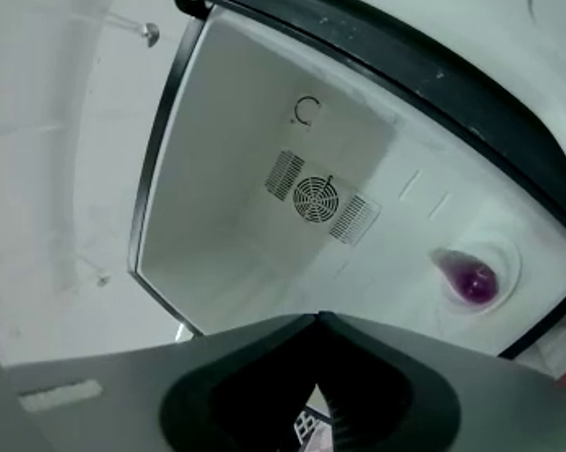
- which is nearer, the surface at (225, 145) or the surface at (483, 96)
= surface at (483, 96)
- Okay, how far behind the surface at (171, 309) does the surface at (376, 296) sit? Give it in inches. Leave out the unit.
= 3.7
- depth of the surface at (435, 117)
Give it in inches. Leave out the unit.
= 4.5
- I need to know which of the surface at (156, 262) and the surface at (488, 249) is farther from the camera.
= surface at (156, 262)
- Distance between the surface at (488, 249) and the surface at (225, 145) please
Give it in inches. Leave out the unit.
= 15.9
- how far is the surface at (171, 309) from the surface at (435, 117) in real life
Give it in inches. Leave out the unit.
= 15.9
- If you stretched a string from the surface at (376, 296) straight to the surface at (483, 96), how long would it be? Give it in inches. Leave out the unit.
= 17.1
